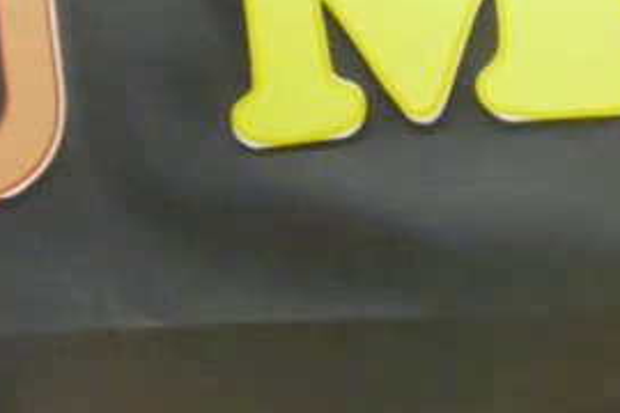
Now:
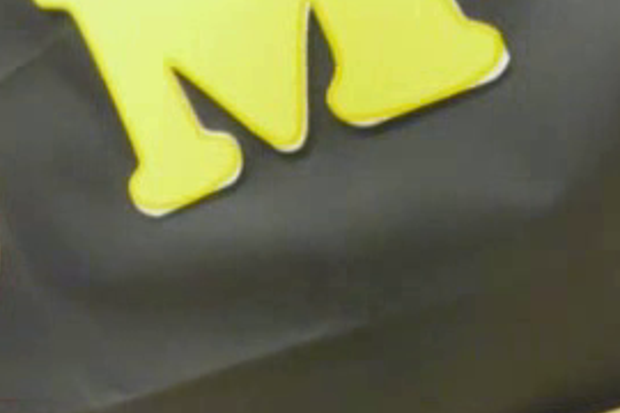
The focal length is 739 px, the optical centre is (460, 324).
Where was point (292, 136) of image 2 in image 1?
[427, 108]
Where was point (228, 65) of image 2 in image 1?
[382, 15]
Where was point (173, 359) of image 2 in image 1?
[219, 302]
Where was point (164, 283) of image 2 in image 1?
[234, 217]
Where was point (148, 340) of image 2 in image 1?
[198, 277]
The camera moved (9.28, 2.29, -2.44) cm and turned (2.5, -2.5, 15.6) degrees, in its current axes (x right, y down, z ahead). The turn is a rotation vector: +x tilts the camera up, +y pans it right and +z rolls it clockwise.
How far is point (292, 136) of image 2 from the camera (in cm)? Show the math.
In image 1: (427, 108)
Lens distortion: too large to triangulate
Depth by eye ~ 58.9 cm
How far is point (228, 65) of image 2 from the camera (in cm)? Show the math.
In image 1: (382, 15)
Lens distortion: too large to triangulate
Depth by eye ~ 56.3 cm
